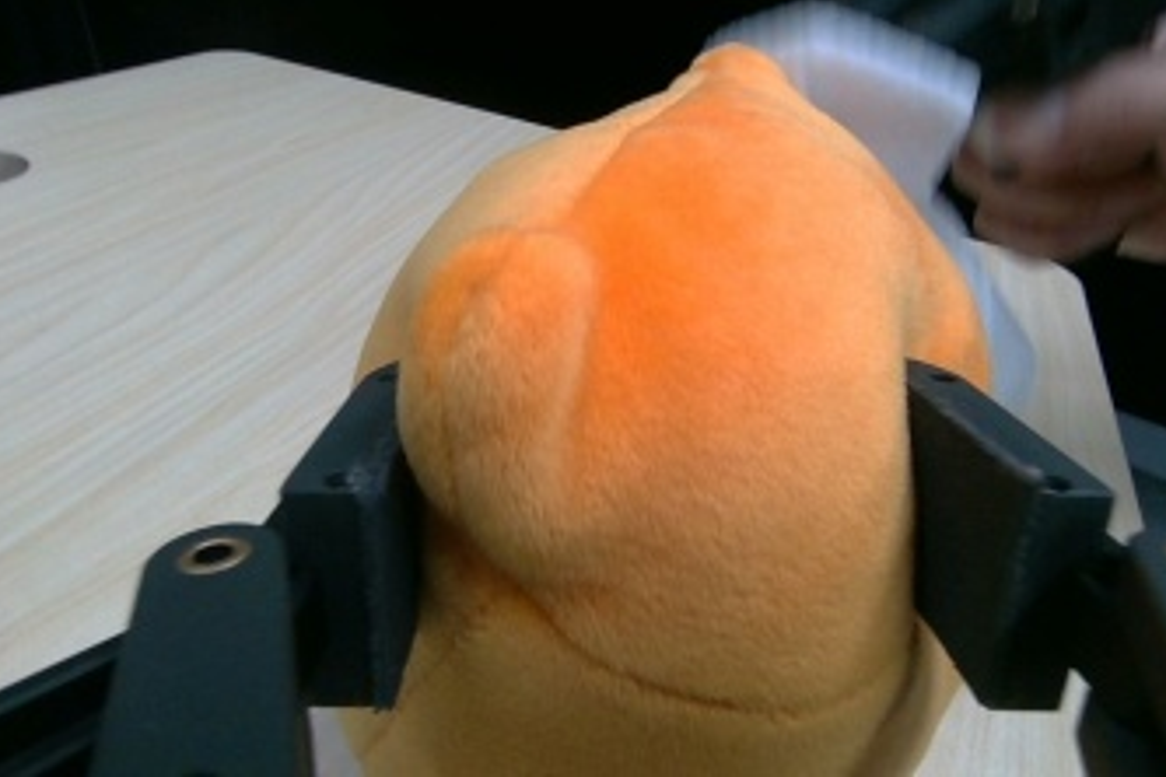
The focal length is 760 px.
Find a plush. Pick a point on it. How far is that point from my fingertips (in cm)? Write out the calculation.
Where the fingertips would meet: pixel (652, 408), depth: about 11.4 cm
Plush: pixel (677, 281), depth: about 7.4 cm
Ahead = object depth - fingertip depth = 7.4 - 11.4 = -4.0 cm
Right of the fingertips: about -0.1 cm
Down from the fingertips: about -1.5 cm
Distance = sqrt(ahead^2 + right^2 + down^2) = sqrt((-4.0)^2 + (-0.1)^2 + (-1.5)^2) = 4.3 cm
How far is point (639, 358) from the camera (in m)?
0.07
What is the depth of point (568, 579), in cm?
7.0
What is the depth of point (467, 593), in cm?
7.6
